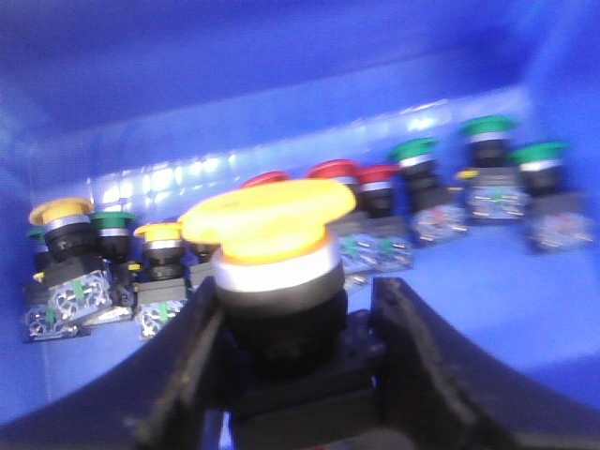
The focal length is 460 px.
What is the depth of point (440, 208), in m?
0.326
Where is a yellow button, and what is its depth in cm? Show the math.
Location: (265, 222)
Endpoints: (187, 240), (355, 203)
Size in pixels = √((355 - 187)² + (240 - 203)²) = 172 px
Physical size ≈ 3.3 cm
Depth = focal length · physical size / size in pixels = 460 · 3.3 / 172 = 8.8 cm
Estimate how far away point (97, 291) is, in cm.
28.7
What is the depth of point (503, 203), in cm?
32.6
